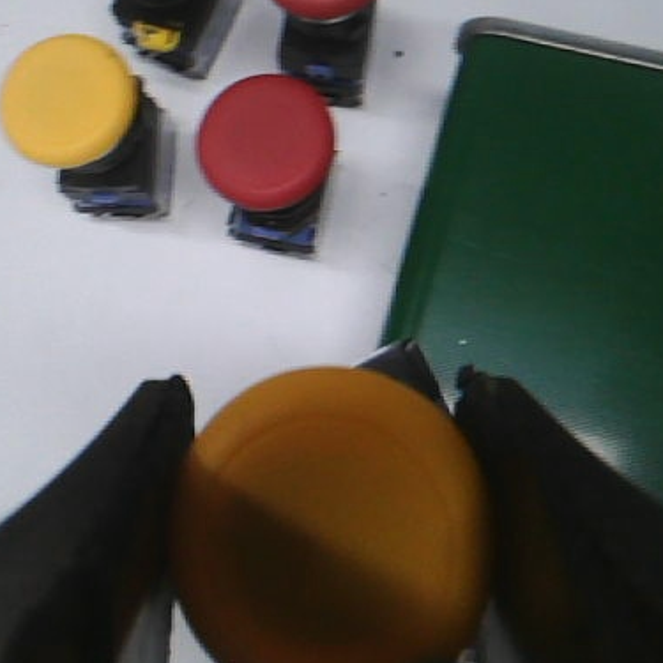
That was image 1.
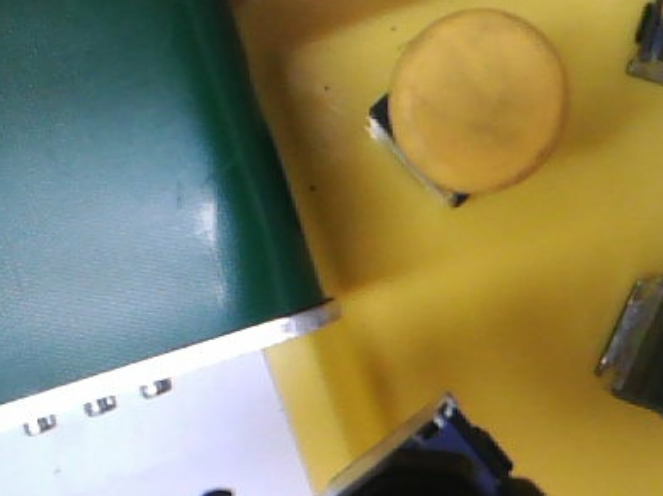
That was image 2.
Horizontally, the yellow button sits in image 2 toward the right.
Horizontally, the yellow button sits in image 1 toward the left.
